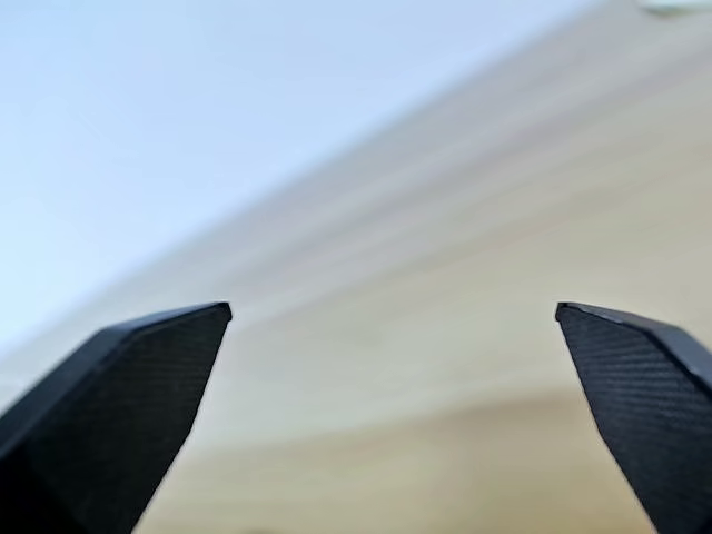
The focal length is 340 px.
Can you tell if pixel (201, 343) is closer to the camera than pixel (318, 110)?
yes
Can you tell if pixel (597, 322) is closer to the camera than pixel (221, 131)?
yes
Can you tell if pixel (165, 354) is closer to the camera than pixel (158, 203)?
yes
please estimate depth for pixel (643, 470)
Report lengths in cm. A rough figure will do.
Maybe 7 centimetres.
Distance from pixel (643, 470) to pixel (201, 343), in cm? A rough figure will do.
That's roughly 10 centimetres.
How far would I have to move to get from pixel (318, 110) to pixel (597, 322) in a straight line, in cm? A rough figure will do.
It comes to 52 centimetres.
